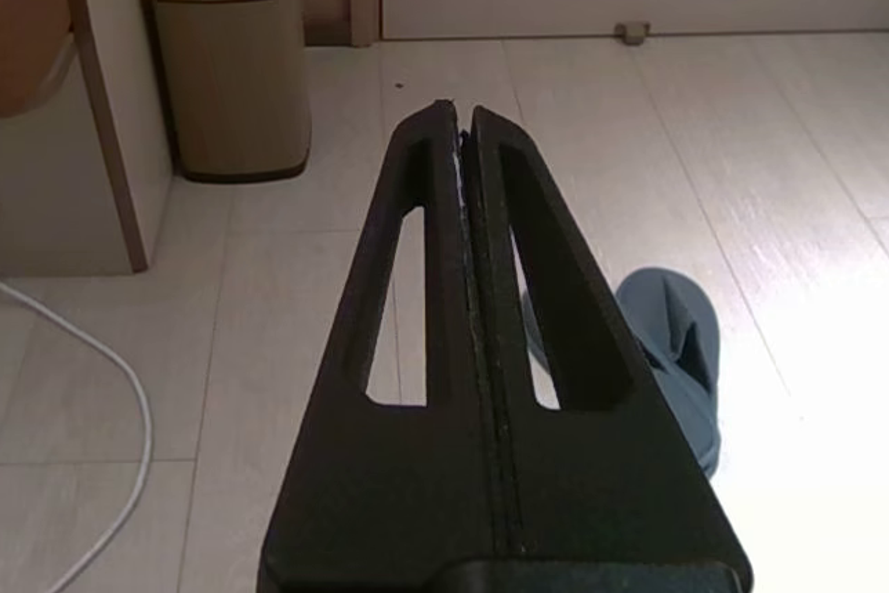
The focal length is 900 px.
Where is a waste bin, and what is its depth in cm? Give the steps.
Pixel: (228, 14)
Endpoints: (163, 64), (303, 39)
Size in pixels = √((303 − 163)² + (64 − 39)²) = 142 px
Real size ≈ 16.7 cm
Distance = focal length × real size ÷ size in pixels = 900 × 16.7 ÷ 142 = 105.8 cm
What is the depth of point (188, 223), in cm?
110.3
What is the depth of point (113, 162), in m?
0.94
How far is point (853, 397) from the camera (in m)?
0.90
